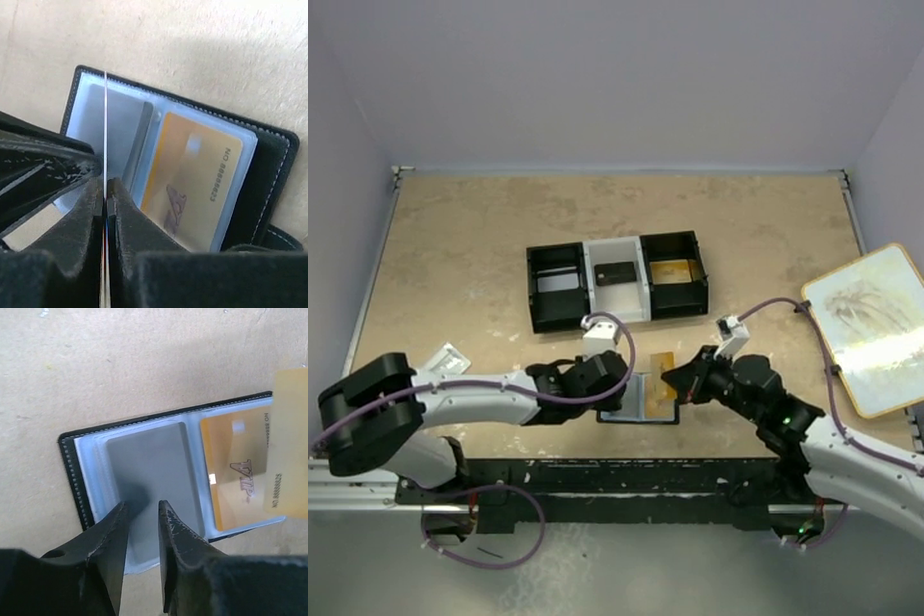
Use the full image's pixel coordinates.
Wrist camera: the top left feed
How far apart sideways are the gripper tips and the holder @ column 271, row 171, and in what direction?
About 2.8 in right, I think.
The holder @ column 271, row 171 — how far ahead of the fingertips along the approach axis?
0.5 in.
